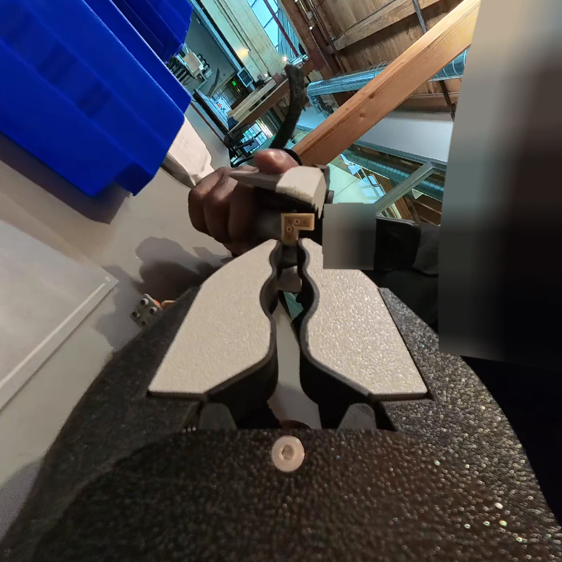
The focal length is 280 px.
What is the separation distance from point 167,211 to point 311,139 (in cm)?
150.0

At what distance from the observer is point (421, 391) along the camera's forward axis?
0.208ft

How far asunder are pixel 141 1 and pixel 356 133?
1444 millimetres

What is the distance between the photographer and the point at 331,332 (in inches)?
3.08

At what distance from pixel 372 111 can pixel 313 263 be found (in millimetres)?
1825

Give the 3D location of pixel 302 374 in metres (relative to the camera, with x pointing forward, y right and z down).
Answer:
(0.077, 0.006, 0.025)

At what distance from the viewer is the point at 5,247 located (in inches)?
5.53

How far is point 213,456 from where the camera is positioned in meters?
0.051

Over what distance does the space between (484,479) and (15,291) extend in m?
0.179

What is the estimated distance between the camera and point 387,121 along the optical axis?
405.1 centimetres

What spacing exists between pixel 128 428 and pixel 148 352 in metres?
0.019

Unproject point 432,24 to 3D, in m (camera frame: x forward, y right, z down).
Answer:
(2.833, 1.676, -2.835)

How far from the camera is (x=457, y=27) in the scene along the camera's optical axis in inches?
54.77

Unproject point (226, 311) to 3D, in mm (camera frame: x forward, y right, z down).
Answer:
(86, -17, 9)

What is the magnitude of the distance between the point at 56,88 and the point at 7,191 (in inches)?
2.90

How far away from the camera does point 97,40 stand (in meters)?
0.162

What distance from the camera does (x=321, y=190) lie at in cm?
17.6

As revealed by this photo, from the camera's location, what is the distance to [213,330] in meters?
0.080
